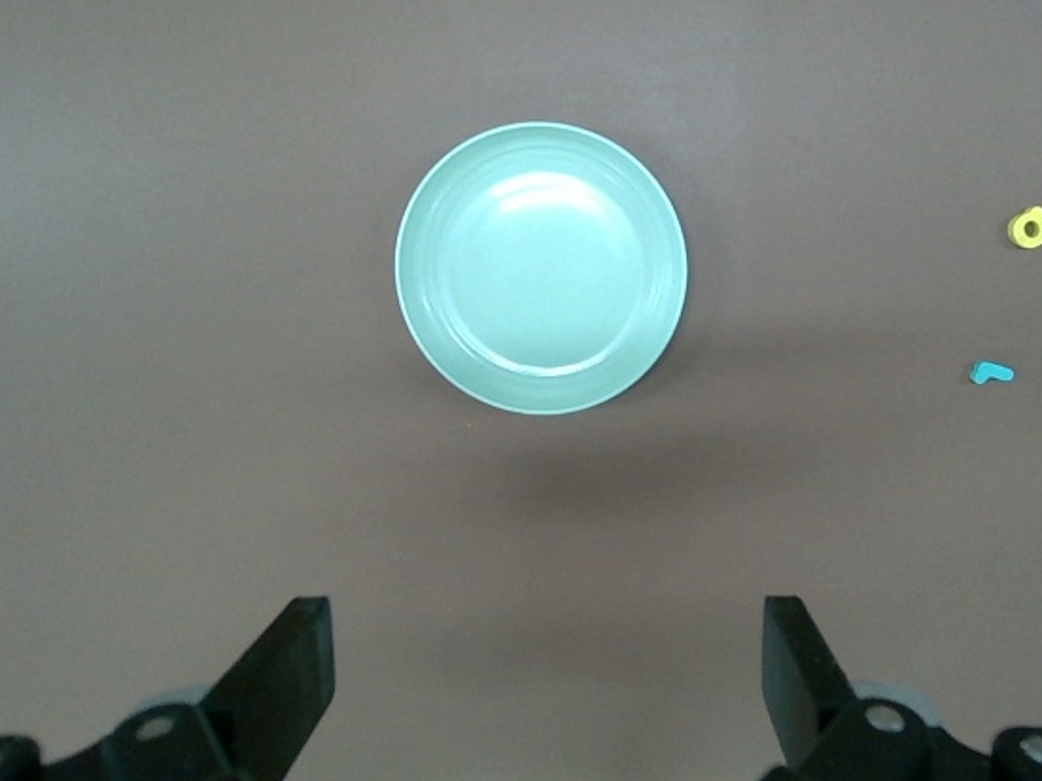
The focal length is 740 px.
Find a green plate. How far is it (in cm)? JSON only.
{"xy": [541, 250], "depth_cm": 51.3}
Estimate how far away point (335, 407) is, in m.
0.54
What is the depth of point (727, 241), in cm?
51.1
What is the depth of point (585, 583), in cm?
55.4
